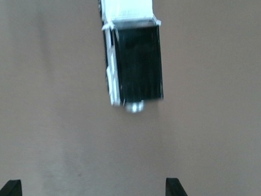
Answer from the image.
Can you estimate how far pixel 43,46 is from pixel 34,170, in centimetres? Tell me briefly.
Around 13.8 cm.
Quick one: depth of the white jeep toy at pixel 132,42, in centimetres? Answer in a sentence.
That's 21.4 cm.
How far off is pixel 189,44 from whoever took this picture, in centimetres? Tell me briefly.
Roughly 28.1 cm from the viewpoint.
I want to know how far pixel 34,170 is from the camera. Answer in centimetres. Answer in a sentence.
That's 26.6 cm.
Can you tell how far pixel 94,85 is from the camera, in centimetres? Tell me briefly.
26.4 cm or so.
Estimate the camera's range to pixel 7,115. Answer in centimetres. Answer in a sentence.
It's about 24.8 cm away.
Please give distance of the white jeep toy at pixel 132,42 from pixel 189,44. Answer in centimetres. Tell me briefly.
~9.4 cm
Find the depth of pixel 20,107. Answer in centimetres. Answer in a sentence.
The depth is 24.9 cm.
